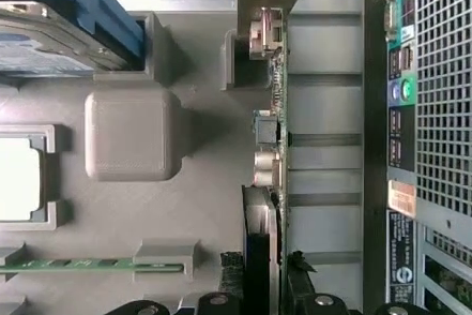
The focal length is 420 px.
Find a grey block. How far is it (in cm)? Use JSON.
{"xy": [136, 136], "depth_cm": 13.1}
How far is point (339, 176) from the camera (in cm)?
28.1
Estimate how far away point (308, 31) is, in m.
0.278
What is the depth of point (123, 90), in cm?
13.4
